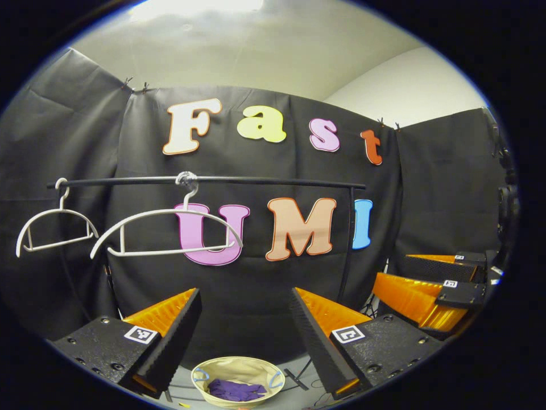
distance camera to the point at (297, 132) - 31.8 inches
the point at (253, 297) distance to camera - 26.3 inches
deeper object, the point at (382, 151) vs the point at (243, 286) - the point at (382, 151)
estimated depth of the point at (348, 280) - 32.7 inches
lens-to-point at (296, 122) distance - 32.0 inches
